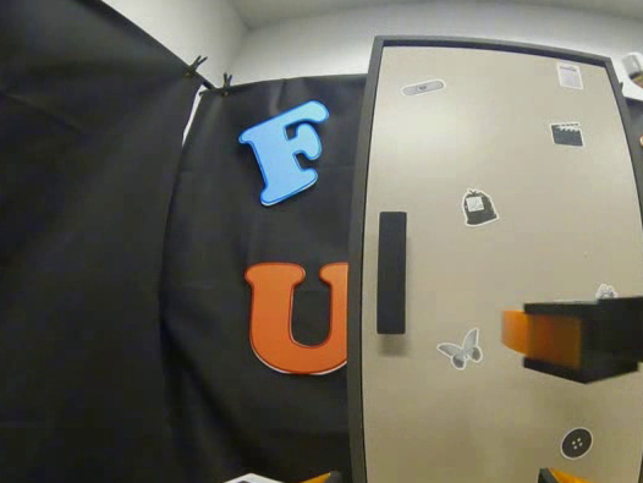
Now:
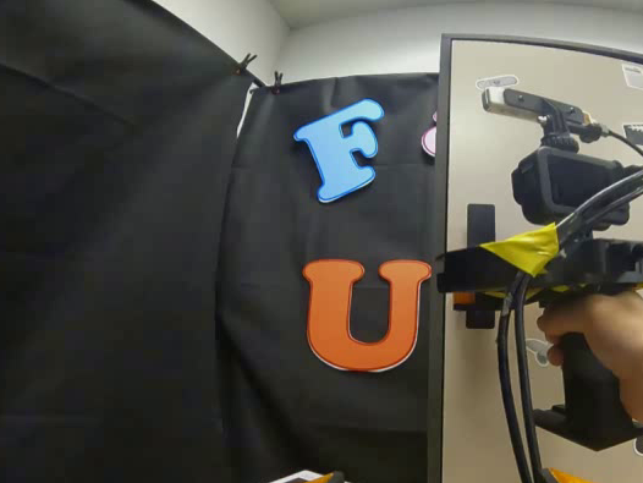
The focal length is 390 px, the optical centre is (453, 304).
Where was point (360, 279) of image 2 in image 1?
[301, 282]
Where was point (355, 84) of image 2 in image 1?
[302, 86]
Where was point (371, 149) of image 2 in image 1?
[314, 151]
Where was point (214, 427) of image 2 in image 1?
[164, 431]
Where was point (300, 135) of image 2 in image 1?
[245, 137]
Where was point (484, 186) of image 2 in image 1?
[407, 190]
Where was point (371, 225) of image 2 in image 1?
[312, 228]
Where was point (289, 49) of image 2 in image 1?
[243, 50]
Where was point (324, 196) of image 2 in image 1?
[266, 199]
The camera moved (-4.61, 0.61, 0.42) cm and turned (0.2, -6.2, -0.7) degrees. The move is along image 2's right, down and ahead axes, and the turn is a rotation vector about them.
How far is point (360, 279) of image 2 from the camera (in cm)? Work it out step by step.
In image 1: (301, 282)
Lens distortion: too large to triangulate
Depth by eye ≈ 88.6 cm
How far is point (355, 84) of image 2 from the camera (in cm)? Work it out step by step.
In image 1: (302, 86)
Lens distortion: too large to triangulate
Depth by eye ≈ 99.6 cm
